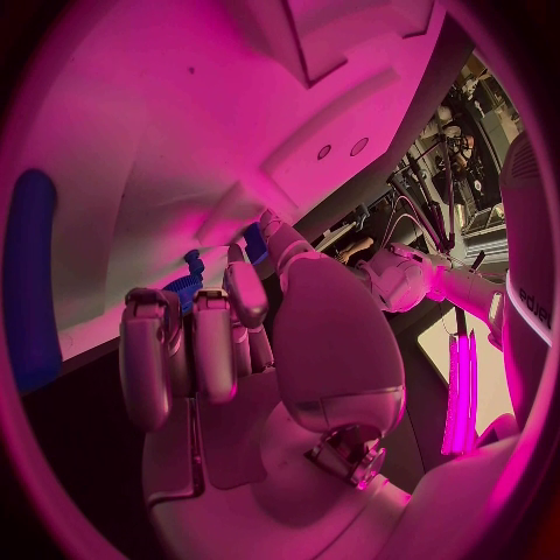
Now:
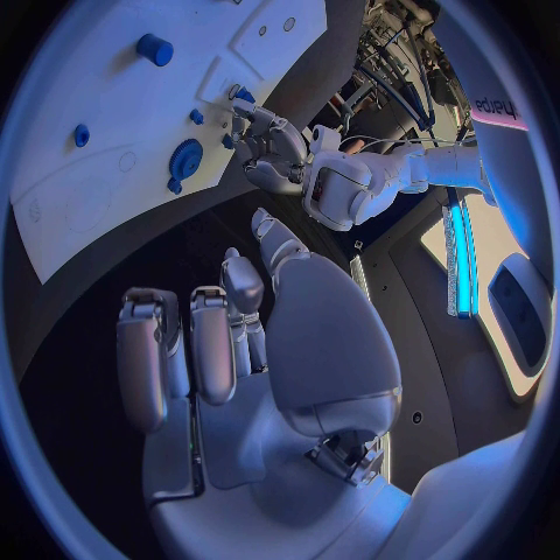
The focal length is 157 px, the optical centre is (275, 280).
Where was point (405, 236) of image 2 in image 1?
[402, 333]
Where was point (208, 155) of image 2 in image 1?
[210, 279]
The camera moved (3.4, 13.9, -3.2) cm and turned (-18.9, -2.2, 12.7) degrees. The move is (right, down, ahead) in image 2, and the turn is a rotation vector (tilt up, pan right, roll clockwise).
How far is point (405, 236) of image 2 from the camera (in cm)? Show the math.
In image 1: (402, 333)
Lens distortion: too large to triangulate
Depth ≈ 192.4 cm
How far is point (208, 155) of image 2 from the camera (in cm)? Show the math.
In image 1: (210, 279)
Lens distortion: too large to triangulate
Depth ≈ 25.0 cm
